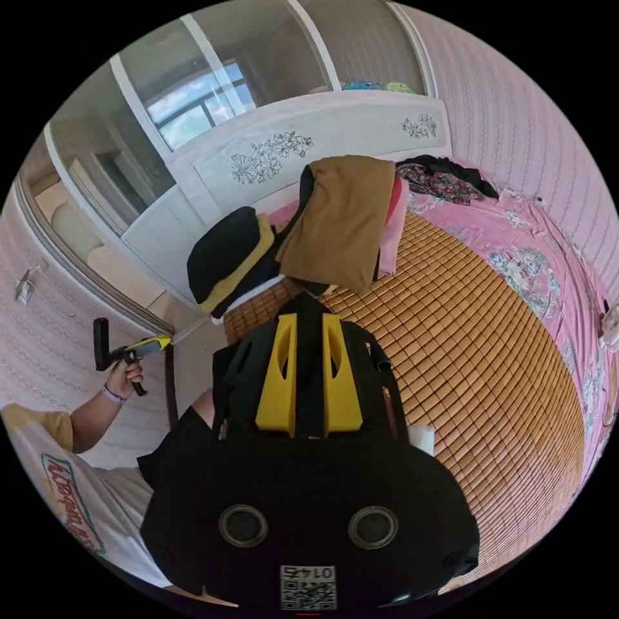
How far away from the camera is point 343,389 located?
6.9 cm

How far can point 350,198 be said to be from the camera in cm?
32.4

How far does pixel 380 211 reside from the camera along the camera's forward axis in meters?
0.31

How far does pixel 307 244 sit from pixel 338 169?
0.604 ft

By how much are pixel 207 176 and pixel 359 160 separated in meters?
0.64

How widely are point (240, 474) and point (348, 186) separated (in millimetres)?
433

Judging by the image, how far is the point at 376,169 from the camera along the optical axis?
286mm

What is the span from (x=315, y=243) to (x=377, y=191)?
0.17 m

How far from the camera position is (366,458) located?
43 mm

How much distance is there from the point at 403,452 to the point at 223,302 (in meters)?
0.52

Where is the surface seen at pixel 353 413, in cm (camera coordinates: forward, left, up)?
(6.1, -1.7, -3.7)

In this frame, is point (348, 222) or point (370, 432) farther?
point (348, 222)

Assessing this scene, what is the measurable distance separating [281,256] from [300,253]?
0.151 ft

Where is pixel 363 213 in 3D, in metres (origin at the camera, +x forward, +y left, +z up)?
(0.322, -0.114, 0.203)

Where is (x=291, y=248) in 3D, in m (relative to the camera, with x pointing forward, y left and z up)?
(0.387, 0.034, 0.147)

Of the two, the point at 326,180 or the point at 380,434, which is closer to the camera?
the point at 380,434

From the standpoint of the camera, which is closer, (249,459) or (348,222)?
(249,459)

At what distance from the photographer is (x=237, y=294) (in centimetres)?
47.9

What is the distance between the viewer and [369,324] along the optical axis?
42.2 cm

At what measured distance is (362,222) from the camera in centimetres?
32.7

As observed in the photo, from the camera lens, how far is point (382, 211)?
1.013 ft
